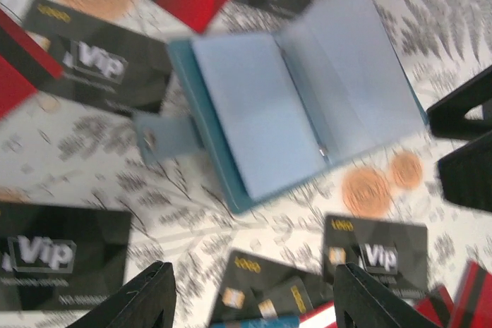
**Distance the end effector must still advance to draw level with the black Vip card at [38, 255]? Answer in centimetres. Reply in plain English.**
Along the gripper's pointing direction, the black Vip card at [38, 255] lies ahead of the fingertips by 4.9 cm.

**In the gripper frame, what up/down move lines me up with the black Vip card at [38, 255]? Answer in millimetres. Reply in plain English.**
For the arm to point straight at the black Vip card at [38, 255], its up/down shift in the tool frame is 35 mm down.

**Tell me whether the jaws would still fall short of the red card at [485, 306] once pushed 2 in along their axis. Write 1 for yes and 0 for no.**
1

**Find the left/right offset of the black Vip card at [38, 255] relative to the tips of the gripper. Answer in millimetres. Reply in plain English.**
The lateral shift required before the jaws line up with the black Vip card at [38, 255] is 111 mm left.

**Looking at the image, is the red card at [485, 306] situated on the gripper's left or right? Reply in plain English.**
To bring the tool in line with the red card at [485, 306], nudge it right.

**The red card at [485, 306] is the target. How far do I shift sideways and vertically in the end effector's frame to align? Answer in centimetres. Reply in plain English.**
To line the gripper up with the red card at [485, 306] in its own frame, it should move 17.4 cm right and 12.0 cm down.

